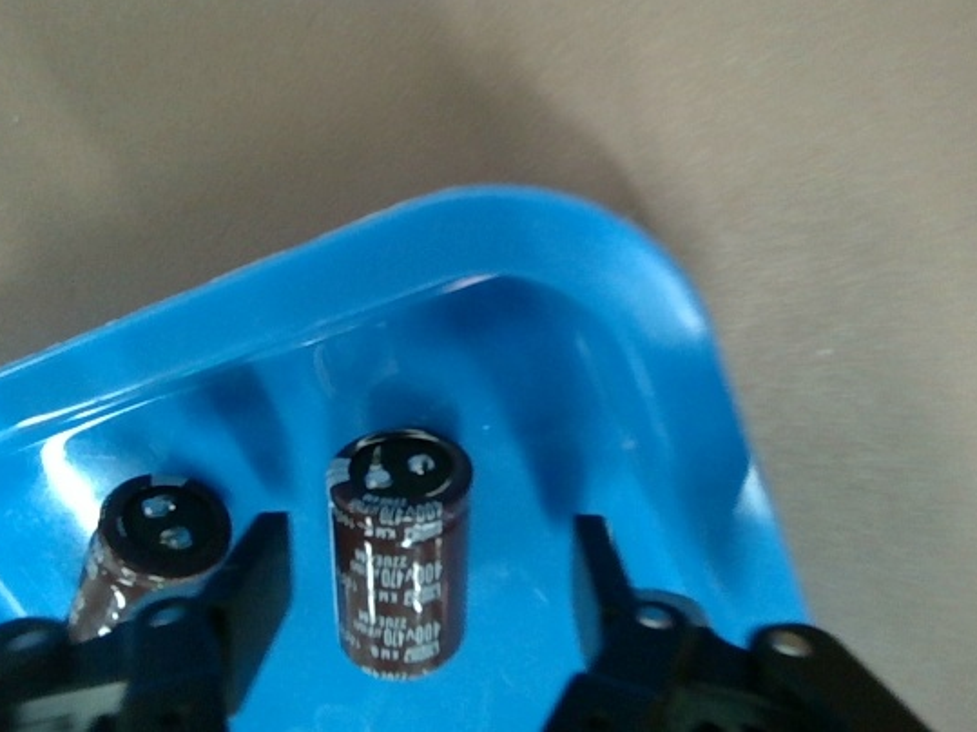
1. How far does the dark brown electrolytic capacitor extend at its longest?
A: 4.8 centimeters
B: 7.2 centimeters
A
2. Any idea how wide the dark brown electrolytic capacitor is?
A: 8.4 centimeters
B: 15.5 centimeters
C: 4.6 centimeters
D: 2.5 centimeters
D
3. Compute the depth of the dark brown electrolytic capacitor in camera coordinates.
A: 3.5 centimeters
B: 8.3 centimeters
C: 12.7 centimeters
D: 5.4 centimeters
C
